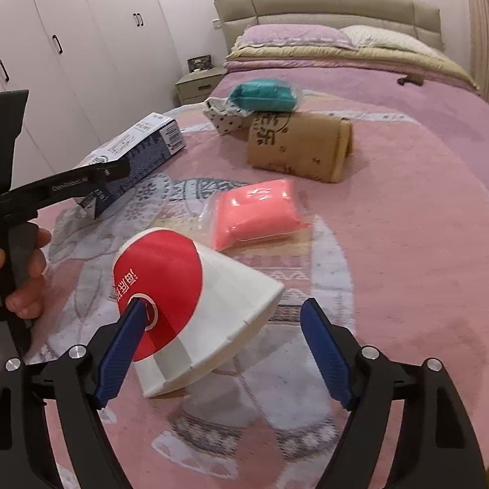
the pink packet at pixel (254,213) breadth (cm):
4
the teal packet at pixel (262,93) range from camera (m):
0.16
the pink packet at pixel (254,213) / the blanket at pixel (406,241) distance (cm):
10
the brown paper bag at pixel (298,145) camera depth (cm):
17
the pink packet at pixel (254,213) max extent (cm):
6
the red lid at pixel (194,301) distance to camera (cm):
11
